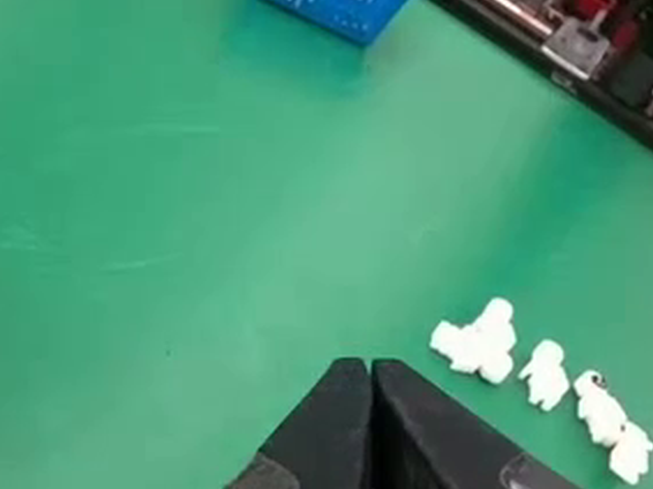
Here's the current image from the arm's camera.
farther from camera: pixel (x=434, y=238) than pixel (x=428, y=390)? Return a boolean.
True
How far are pixel (x=434, y=238) and pixel (x=428, y=390) from each other?
0.304 metres
From the camera's point of view, is pixel (x=220, y=434) or pixel (x=236, y=77) farther away?
Pixel (x=236, y=77)
distance from camera to pixel (x=458, y=432)?
0.080 metres
